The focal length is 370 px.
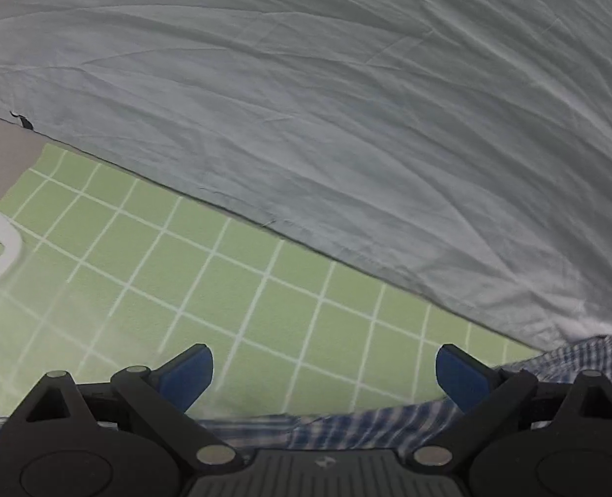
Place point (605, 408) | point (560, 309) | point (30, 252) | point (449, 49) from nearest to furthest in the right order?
point (605, 408)
point (449, 49)
point (30, 252)
point (560, 309)

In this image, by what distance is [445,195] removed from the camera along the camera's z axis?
224mm

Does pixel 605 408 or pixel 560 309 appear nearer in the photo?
pixel 605 408

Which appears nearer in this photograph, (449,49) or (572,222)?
(449,49)

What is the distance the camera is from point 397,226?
0.788 ft

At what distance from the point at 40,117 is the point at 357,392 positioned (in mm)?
335

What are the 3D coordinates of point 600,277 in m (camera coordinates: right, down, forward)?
(0.223, 0.020, 0.211)

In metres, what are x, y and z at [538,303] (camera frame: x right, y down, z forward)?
(0.180, 0.041, 0.240)

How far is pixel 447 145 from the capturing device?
0.205m

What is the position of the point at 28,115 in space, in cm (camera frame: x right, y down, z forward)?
(-25.4, -12.3, 24.6)

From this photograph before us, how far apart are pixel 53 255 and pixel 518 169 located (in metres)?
0.298

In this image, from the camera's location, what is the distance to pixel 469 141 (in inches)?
7.79

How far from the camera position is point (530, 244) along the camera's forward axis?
0.731ft

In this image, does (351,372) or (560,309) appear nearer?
(351,372)

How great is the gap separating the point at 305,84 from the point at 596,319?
293mm

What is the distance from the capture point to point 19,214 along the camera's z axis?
203 mm

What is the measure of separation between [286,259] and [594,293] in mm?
242

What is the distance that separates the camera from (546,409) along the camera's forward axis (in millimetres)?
74

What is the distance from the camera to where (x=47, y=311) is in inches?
6.90

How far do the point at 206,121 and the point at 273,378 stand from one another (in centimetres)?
16.8

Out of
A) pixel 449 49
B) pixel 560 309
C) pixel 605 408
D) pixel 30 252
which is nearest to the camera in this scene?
pixel 605 408

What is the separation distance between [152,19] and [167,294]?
18.2 centimetres

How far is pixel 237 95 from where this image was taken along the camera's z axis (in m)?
0.219
